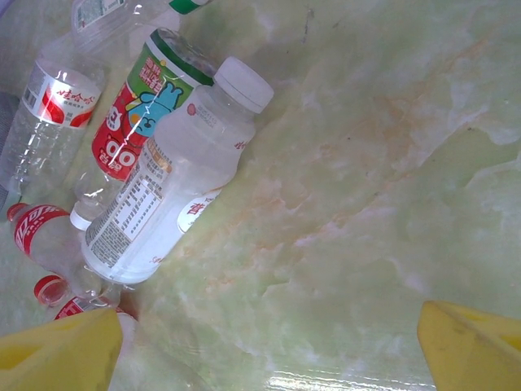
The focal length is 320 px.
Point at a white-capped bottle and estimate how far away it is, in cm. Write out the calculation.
Position in the image: (189, 159)
Endpoints: (145, 146), (210, 201)
Apparent size = sqrt((210 - 145)^2 + (201 - 146)^2) = 85 px
Real size ≈ 6.1 cm
Distance = focal length * real size / apparent size = 320 * 6.1 / 85 = 23.0 cm
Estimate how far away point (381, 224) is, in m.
0.199
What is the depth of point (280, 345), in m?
0.234
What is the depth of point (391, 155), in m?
0.198
